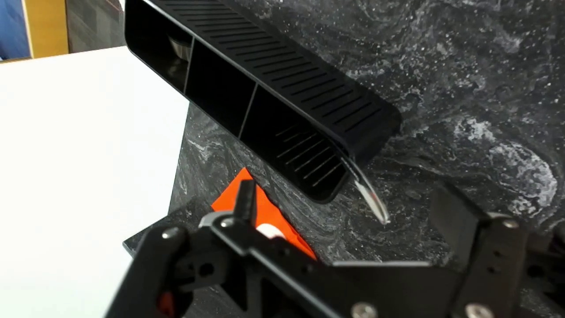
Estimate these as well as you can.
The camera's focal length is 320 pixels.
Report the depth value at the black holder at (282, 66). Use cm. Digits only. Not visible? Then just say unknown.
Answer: 28.1
